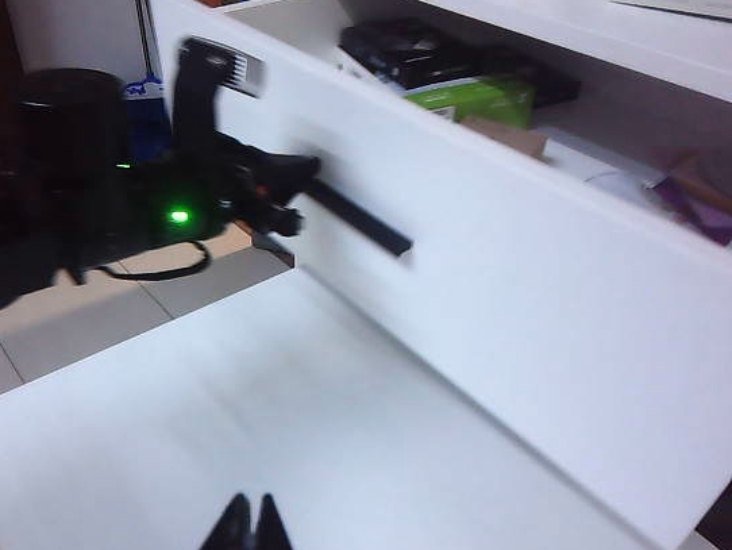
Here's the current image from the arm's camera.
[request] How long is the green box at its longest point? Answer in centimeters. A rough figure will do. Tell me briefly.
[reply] Around 13 centimetres, longest side.
